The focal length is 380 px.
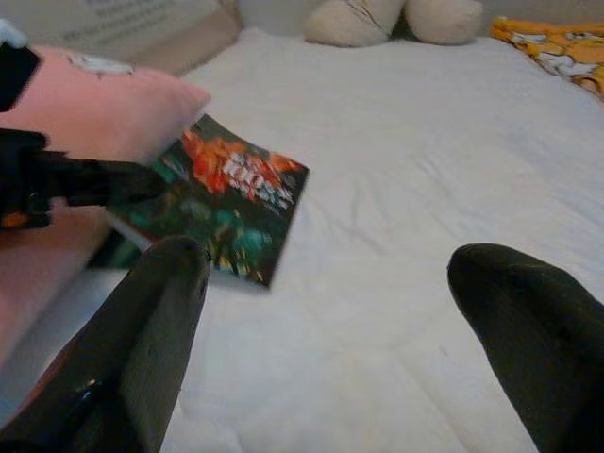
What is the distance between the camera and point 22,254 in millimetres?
261

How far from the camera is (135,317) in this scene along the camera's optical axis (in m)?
0.065

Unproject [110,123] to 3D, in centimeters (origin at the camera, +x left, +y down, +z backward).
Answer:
(17.9, -9.7, -36.1)

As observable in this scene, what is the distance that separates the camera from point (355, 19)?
1036 millimetres

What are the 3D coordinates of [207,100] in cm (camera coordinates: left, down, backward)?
(13.0, -17.3, -52.7)

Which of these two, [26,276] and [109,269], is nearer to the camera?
[26,276]

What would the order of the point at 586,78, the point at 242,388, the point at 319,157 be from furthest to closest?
1. the point at 586,78
2. the point at 319,157
3. the point at 242,388

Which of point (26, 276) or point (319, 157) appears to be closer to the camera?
point (26, 276)

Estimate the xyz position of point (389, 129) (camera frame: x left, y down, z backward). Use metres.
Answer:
(-0.138, -0.153, -0.606)

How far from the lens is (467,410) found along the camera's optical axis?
253 mm

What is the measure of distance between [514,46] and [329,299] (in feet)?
3.339

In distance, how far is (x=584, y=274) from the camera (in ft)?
1.114

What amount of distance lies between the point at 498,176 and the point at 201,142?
36.2cm

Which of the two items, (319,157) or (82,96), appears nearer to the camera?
(82,96)

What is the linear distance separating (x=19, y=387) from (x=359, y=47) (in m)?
1.035

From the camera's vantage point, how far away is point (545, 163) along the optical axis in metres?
0.509

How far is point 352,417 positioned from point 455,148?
0.422 metres

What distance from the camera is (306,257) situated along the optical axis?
359mm

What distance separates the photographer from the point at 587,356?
6.1cm

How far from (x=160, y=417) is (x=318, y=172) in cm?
43.4

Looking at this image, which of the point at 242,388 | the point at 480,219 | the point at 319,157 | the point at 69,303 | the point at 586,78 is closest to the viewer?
the point at 242,388

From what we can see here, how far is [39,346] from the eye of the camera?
11.22 inches

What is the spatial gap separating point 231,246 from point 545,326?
28.9 cm
